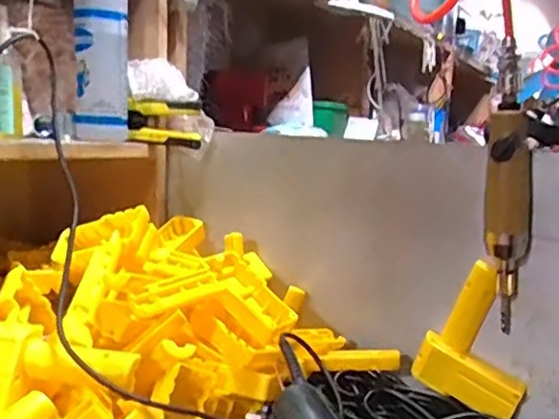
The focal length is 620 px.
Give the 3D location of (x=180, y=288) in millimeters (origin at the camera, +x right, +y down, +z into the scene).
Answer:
(-99, 80, 631)

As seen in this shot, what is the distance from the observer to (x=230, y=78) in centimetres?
118.4

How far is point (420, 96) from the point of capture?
1836 millimetres

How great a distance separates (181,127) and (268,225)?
6.61 inches

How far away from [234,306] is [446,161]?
27.9 cm

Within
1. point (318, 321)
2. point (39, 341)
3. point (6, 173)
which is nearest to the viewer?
point (39, 341)

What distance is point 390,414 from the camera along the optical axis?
0.627 metres

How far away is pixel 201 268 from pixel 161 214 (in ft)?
0.705

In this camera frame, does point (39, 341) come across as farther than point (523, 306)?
No

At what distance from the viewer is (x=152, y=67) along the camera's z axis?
814mm

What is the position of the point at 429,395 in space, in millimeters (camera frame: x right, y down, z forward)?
(158, 196, 637)

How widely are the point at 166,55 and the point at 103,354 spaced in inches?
17.02

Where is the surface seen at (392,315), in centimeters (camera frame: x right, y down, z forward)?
(14.8, 13.9, 79.9)

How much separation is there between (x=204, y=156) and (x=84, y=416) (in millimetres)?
389

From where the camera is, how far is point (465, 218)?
71.7 cm

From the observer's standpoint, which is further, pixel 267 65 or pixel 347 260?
pixel 267 65

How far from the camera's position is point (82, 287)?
661 millimetres

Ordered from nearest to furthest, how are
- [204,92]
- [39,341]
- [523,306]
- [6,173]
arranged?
[39,341]
[523,306]
[6,173]
[204,92]

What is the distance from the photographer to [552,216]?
1.960 feet

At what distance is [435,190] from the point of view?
70.5 centimetres

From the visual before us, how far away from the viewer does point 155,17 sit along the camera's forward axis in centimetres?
80.4

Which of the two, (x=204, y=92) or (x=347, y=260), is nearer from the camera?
(x=347, y=260)

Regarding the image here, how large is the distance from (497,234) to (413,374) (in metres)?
0.185
